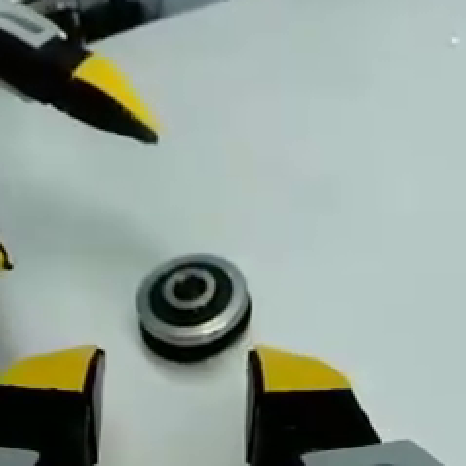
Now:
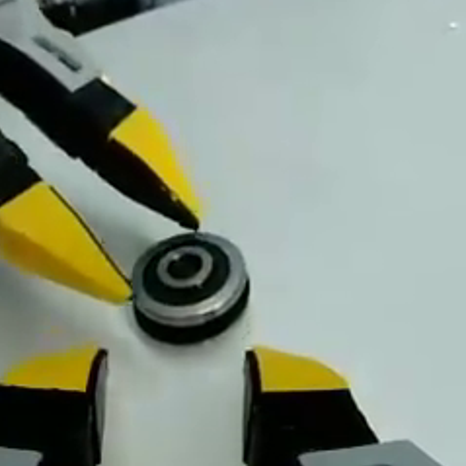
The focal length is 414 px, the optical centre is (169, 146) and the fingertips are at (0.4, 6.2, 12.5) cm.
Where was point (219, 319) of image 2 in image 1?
[222, 338]
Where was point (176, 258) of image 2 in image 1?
[181, 280]
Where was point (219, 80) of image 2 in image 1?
[223, 94]
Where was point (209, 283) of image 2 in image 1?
[213, 305]
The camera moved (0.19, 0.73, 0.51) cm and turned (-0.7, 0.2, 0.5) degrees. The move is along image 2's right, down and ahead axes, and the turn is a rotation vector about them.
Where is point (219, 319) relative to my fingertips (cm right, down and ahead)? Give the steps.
In image 1: (222, 338)
Lens distortion: too large to triangulate
Depth ≈ 12.7 cm
Right of the camera ≈ 1.6 cm
Down from the camera ≈ 5.7 cm
Offset = (right, down, depth) - fingertips = (1.6, 5.7, 12.7) - (0.4, 6.2, 12.5) = (1.2, -0.5, 0.2) cm
Would closing now pinch that exact spot? yes
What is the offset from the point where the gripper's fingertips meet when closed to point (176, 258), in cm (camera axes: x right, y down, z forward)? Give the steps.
In image 1: (181, 280)
Lens distortion: too large to triangulate
Depth ≈ 14.6 cm
Right of the camera = (x - centre x) * depth / focal length = (176 - 169) * 14.6 / 414 = 0.2 cm
Down from the camera = (y - centre y) * depth / focal length = (258 - 146) * 14.6 / 414 = 3.9 cm
Offset = (right, down, depth) - fingertips = (0.2, 3.9, 14.6) - (0.4, 6.2, 12.5) = (-0.2, -2.3, 2.1) cm
Would closing now pinch that exact spot? no
